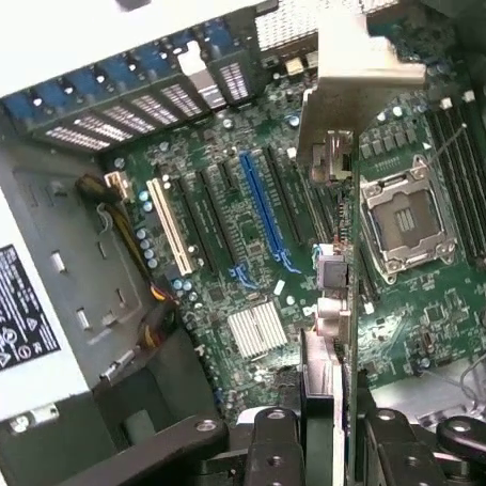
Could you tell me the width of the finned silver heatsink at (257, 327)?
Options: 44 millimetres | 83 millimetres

44 millimetres

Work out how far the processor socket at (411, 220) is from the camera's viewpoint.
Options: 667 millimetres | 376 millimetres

376 millimetres

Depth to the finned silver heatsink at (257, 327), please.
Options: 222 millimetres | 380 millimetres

380 millimetres

